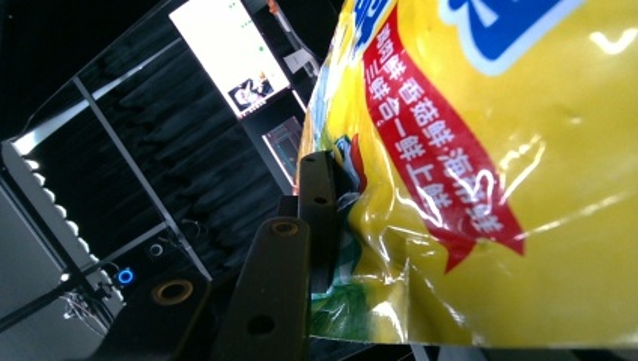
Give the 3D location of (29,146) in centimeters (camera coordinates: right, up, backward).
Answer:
(-318.8, 38.1, -356.9)

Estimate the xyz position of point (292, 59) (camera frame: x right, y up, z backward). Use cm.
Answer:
(-17.0, 80.1, -214.4)

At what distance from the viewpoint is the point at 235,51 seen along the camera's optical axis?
285.5cm

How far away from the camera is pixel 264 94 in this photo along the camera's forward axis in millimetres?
2844

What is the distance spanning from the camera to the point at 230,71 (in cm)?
287.5

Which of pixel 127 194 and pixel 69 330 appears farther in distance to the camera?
pixel 127 194

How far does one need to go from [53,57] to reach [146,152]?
185.7 centimetres

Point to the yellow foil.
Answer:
(489,151)

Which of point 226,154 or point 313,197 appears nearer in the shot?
point 313,197

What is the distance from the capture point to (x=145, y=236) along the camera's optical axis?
3.292 metres

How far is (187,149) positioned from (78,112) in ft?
4.223

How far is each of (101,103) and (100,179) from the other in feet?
2.657

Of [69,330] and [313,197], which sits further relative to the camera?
[69,330]

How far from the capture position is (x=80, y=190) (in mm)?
3476

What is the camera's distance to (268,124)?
285.4 cm

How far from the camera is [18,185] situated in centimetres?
195.6

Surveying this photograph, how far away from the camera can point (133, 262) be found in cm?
323.5

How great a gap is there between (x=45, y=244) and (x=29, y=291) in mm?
1569
